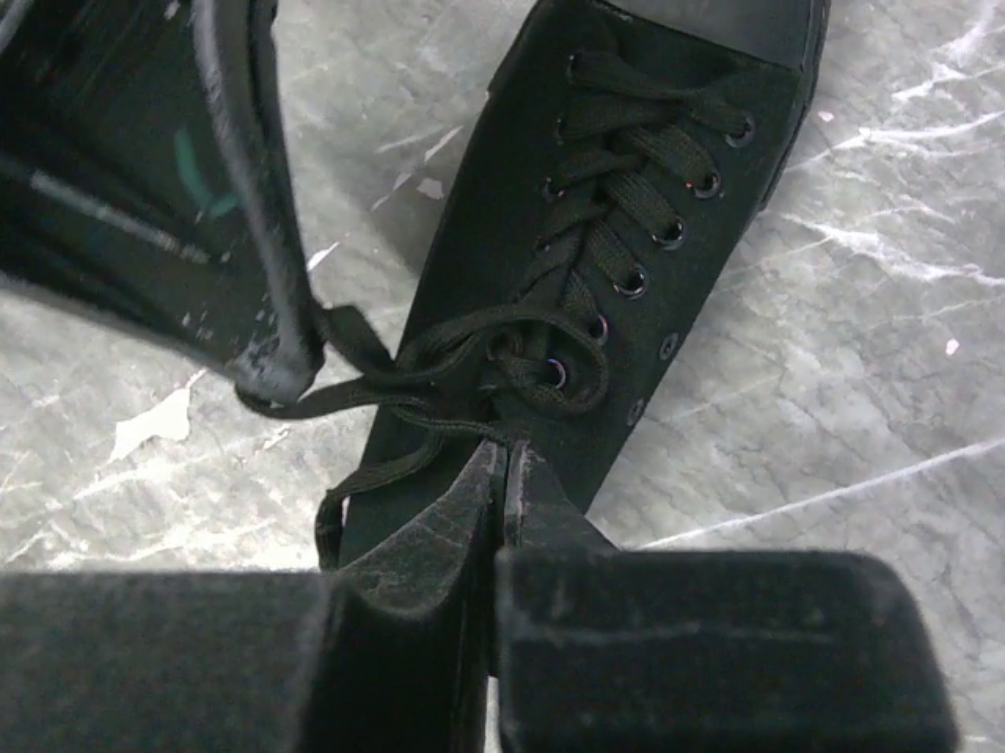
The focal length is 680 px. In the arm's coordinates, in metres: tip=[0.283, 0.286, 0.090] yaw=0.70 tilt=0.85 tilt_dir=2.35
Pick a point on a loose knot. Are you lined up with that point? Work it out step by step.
Loose knot: pixel (492, 355)
Where the gripper would land if it went straight down: (546, 423)
Error right in the picture ≈ -0.008 m
Error up in the picture ≈ 0.023 m
Picture right, in the arm's axes = (cos(yaw), sin(yaw)) = (cos(0.70), sin(0.70)) = (0.765, 0.644)
Picture up, in the arm's axes = (-sin(yaw), cos(yaw)) = (-0.644, 0.765)
Move = error right × picture right + error up × picture up = -0.008 × (0.765, 0.644) + 0.023 × (-0.644, 0.765) = (-0.021, 0.012) m
Target = tip + move = (0.283, 0.286) + (-0.021, 0.012) = (0.262, 0.298) m
Distance to move = √((-0.021)² + 0.012²) = 0.024 m
Lined up (within 0.02 m)? 0.024 ≥ 0.02, so no
